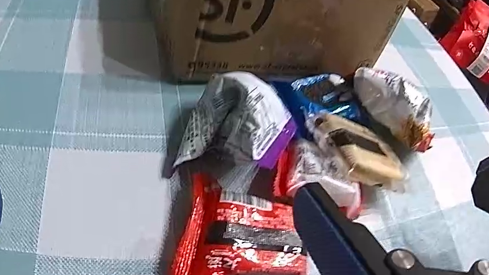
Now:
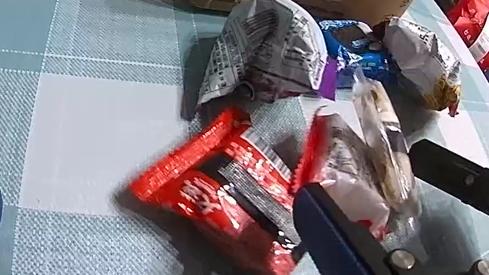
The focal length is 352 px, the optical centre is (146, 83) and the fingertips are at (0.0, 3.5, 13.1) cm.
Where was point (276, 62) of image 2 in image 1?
[233, 133]
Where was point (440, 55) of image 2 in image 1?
[407, 97]
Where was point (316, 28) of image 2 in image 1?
[274, 98]
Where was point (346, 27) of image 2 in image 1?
[316, 83]
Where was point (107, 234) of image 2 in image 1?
[104, 273]
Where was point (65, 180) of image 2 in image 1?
[72, 233]
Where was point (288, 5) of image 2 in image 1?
[247, 83]
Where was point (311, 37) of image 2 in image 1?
[263, 112]
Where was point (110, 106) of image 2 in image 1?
[106, 172]
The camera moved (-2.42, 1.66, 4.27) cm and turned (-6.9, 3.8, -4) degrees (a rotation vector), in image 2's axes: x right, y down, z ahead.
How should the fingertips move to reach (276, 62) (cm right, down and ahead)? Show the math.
Same point in image 1: (233, 133)
Lens distortion: small
With the camera's turn undone = (233, 133) rotated by (6.9, -3.8, 4) degrees = (206, 95)
Parallax in x = 206 − 276 = -70 px
Pixels from centre = 206 − 146 = 60 px
Depth = (focal length × move right − pixels from centre × move ahead) / parallax = (352 × (-2.42) − 60 × 4.27) / (-70) = (-851.84 − 256.2) / (-70) = -1108.04 / (-70) = 15.8 cm
Right of the camera ≈ 6.2 cm
Down from the camera ≈ -1.0 cm
Offset = (right, down, depth) − fingertips = (6.2, -1.0, 15.8) − (0.0, 3.5, 13.1) = (6.2, -4.5, 2.7) cm
Would closing now pinch that exact spot? no
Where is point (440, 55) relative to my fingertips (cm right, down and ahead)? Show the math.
Same point in image 1: (407, 97)
Lens distortion: too large to triangulate
Depth ≈ 18.0 cm
Right of the camera ≈ 20.5 cm
Down from the camera ≈ -2.0 cm
Offset = (right, down, depth) − fingertips = (20.5, -2.0, 18.0) − (0.0, 3.5, 13.1) = (20.5, -5.5, 4.9) cm
Would closing now pinch that exact spot? no
